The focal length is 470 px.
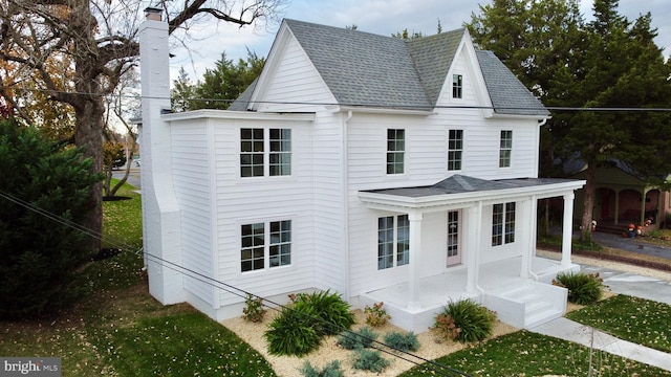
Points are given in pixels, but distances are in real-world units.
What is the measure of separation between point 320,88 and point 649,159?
1524 centimetres

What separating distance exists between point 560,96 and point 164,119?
1754 centimetres

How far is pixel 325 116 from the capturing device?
43.1 ft

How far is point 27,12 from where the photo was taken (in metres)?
15.0

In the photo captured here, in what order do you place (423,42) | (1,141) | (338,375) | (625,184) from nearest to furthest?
(338,375) → (1,141) → (423,42) → (625,184)

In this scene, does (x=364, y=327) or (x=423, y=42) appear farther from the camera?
(x=423, y=42)

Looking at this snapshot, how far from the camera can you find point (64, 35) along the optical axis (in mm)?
16109

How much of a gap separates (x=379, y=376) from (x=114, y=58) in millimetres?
14485

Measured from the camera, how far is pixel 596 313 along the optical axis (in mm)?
13547

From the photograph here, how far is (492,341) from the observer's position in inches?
458

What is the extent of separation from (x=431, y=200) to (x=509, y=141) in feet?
22.2

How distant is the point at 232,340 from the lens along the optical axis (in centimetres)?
1118

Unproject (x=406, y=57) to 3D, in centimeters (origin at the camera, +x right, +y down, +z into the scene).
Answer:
(240, -445, 1602)

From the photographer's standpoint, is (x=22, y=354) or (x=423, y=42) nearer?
(x=22, y=354)

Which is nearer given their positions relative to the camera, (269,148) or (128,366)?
(128,366)

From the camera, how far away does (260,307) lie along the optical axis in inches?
488

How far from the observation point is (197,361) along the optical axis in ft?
33.6

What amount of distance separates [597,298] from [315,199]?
9.25 metres

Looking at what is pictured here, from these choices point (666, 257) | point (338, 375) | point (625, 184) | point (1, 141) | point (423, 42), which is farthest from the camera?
point (625, 184)

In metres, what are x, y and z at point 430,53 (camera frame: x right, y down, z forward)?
(3.12, -4.44, 15.58)

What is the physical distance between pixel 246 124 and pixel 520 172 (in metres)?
10.9

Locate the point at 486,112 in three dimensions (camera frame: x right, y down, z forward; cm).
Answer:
(510, -256, 1594)

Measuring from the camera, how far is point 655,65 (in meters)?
19.9
